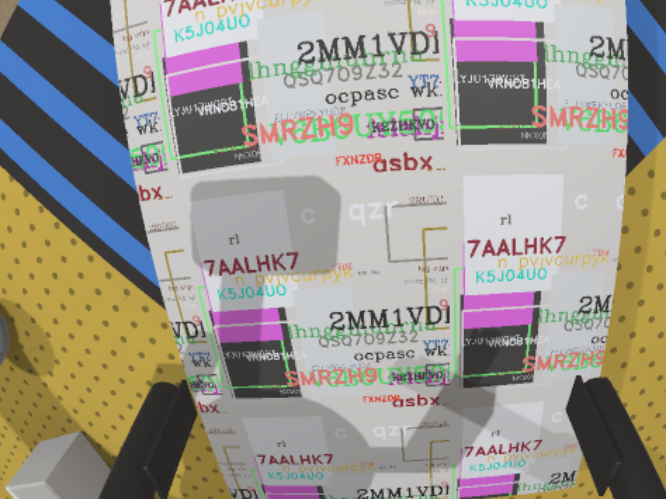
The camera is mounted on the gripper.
The block @ (61, 484), left of the hand or right of it? Tell me briefly.
Answer:
Hmm, left.
After a 12 cm push forward along its pointing axis, is the end effector still shy of the book @ (381, 218)? Reply YES or NO.
Answer:
NO
Where's point (77, 184) relative to the claw, left or right? Answer in a sentence.
Answer:
That's left.
How much space is there between your fingertips and point (523, 99)? Tell me briefly.
Answer:
Looks like 9.9 cm.
